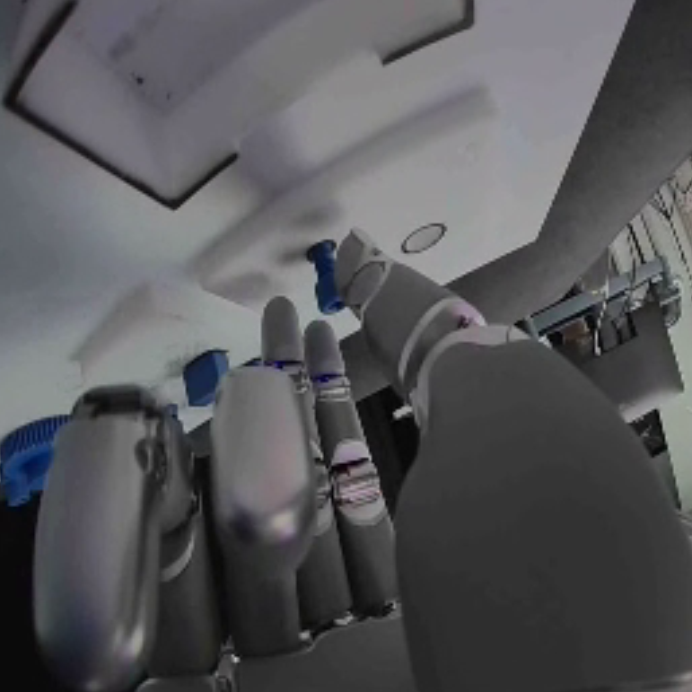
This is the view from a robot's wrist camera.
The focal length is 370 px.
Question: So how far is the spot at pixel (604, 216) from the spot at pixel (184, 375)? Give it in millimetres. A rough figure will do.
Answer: approx. 323 millimetres

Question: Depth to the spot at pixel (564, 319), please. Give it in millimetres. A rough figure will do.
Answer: approx. 1196 millimetres

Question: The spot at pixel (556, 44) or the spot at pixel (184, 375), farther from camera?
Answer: the spot at pixel (184, 375)

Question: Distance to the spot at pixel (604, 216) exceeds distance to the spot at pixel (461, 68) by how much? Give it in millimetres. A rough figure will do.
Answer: approx. 161 millimetres

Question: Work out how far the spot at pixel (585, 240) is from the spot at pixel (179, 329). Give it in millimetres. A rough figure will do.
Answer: approx. 340 millimetres

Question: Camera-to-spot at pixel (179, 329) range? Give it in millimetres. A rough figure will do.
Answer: approx. 152 millimetres

